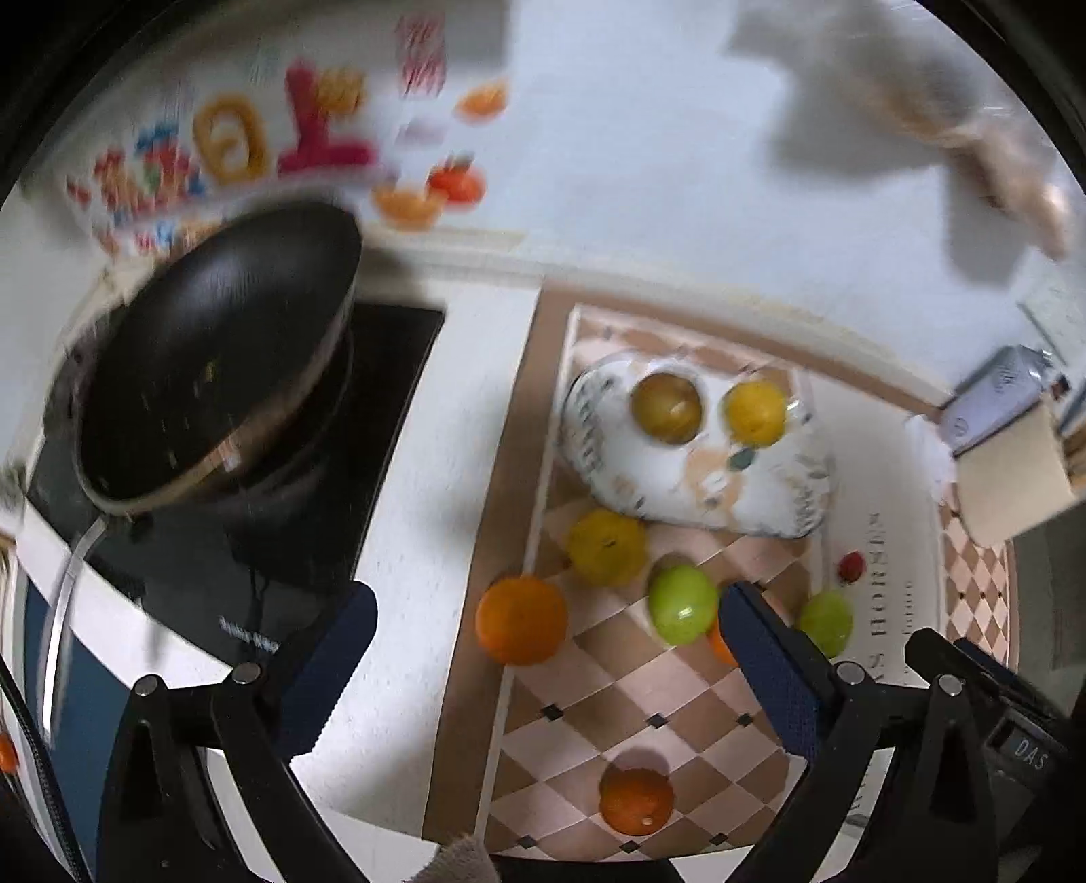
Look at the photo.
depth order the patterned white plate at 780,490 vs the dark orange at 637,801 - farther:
the patterned white plate
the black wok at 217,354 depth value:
29.9 cm
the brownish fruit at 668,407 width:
6.1 cm
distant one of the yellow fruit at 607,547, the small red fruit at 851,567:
the small red fruit
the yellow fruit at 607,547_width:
6.1 cm
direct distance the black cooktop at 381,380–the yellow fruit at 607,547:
25.7 cm
